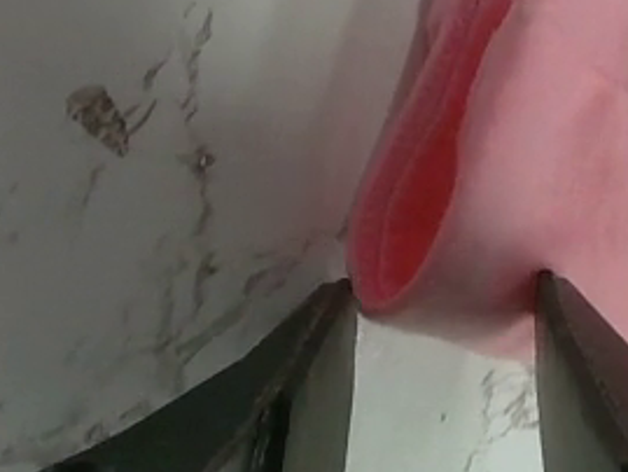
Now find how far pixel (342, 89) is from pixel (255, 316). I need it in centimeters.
3.8 centimeters

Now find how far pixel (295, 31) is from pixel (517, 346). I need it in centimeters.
6.9 centimeters

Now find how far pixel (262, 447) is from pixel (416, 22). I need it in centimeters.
8.5 centimeters

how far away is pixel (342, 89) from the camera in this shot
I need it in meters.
0.145 meters

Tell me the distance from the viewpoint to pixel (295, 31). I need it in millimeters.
139 millimeters

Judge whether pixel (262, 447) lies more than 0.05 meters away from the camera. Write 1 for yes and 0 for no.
1

